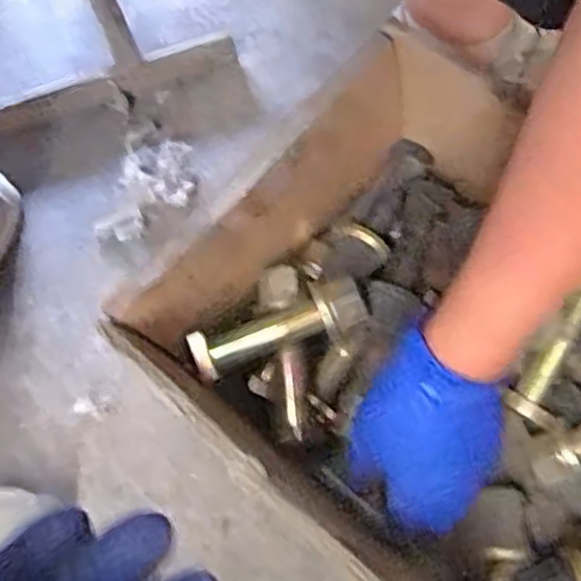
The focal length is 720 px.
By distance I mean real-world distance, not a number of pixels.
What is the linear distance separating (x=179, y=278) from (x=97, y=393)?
0.189 metres

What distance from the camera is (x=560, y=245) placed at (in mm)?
296

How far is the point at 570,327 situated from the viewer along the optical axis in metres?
0.490

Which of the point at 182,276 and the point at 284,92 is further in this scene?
the point at 284,92

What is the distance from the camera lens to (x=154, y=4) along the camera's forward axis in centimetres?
68.8

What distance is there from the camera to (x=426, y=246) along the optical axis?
546 mm

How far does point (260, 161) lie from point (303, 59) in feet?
0.850

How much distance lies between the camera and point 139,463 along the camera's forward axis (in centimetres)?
58.1

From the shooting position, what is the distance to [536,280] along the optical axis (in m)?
0.314

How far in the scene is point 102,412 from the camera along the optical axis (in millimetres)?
593

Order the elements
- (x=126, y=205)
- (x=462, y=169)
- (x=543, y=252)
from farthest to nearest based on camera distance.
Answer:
(x=126, y=205) → (x=462, y=169) → (x=543, y=252)

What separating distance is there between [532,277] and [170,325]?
0.244m

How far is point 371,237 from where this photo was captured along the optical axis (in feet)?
1.719

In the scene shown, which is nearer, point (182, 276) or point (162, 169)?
point (182, 276)

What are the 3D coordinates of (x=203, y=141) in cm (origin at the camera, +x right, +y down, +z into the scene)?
(-7.7, -13.4, 64.7)

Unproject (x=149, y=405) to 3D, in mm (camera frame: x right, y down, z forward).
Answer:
(-108, 88, 590)

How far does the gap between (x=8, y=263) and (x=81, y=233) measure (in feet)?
0.206

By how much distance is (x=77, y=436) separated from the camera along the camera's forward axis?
1.975ft

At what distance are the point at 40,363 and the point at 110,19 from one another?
0.297 m

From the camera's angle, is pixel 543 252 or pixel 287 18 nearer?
pixel 543 252

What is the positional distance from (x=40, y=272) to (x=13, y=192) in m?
0.075

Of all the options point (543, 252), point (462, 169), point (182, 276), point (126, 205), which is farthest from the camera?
point (126, 205)

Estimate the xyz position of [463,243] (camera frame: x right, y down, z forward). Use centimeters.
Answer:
(13.2, -3.6, 53.8)
